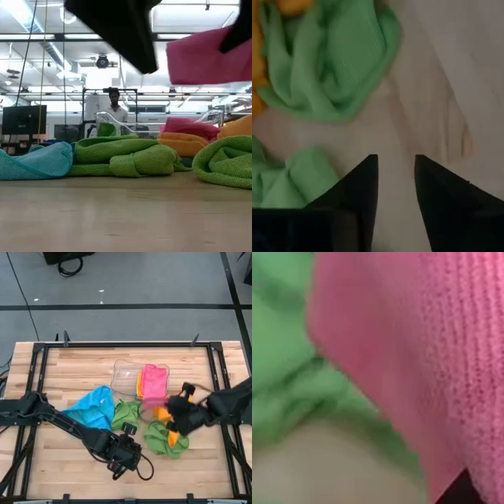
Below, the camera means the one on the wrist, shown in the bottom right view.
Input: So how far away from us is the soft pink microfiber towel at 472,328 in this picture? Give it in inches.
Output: Close to 4 inches.
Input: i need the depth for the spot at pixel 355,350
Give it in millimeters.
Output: Roughly 135 millimeters.
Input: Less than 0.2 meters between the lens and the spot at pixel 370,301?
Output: Yes
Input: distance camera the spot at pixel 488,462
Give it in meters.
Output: It's about 0.08 meters away.
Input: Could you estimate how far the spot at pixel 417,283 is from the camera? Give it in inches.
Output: Its depth is about 4 inches.
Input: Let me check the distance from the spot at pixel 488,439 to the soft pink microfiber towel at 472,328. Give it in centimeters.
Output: Roughly 2 centimeters in a straight line.
